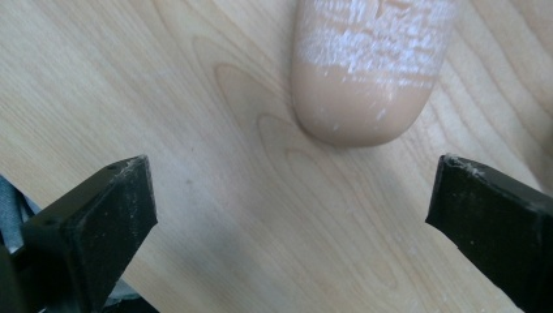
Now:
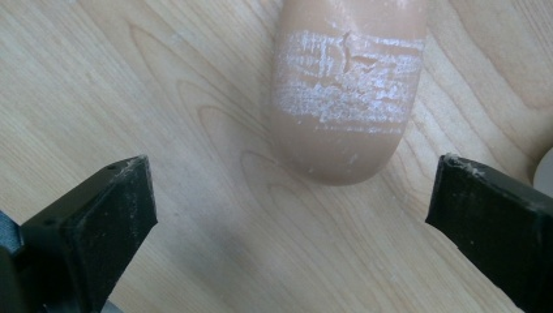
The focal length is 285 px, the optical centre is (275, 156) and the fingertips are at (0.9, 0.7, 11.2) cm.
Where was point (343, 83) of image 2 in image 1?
[375, 30]
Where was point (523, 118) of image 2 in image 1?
out of view
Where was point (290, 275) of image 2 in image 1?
[305, 247]
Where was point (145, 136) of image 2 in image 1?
[157, 96]
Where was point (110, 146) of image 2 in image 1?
[120, 107]
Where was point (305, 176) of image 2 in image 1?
[326, 139]
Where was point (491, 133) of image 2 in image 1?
[519, 96]
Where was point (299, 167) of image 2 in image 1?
[323, 124]
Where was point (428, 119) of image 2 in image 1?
[454, 80]
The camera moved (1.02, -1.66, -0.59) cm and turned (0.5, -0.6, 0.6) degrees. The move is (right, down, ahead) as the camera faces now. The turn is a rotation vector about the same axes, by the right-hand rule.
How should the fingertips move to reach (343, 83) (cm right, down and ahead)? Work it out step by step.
Match in image 1: (375, 30)
Lens distortion: small
Without the rotation = (375, 30) rotated by (-0.5, 0.6, -0.6) degrees = (377, 31)
Parallax in y = 31 − 83 = -52 px
Pixels from centre = 31 − 156 = -125 px
Depth = (focal length × move down − pixels from centre × move ahead) / parallax = (285 × (-1.66) − (-125) × (-0.59)) / (-52) = (-473.1 − 73.75) / (-52) = -546.85 / (-52) = 10.5 cm
Right of the camera = (x − centre x) × depth / focal length = (343 − 275) × 10.5 / 285 = 2.5 cm
Down from the camera = (y − centre y) × depth / focal length = (83 − 156) × 10.5 / 285 = -2.7 cm
Offset = (right, down, depth) − fingertips = (2.5, -2.7, 10.5) − (0.9, 0.7, 11.2) = (1.6, -3.4, -0.7) cm
Between the fingers? no
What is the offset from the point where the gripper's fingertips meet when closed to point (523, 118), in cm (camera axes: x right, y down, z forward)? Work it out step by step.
Match in image 1: out of view, so can't triangulate
Depth ≈ 13.2 cm
Right of the camera = (x − centre x) × depth / focal length = (523 − 275) × 13.2 / 285 = 11.5 cm
Down from the camera = (y − centre y) × depth / focal length = (118 − 156) × 13.2 / 285 = -1.8 cm
Offset = (right, down, depth) − fingertips = (11.5, -1.8, 13.2) − (0.9, 0.7, 11.2) = (10.6, -2.5, 2.0) cm
Between the fingers? no
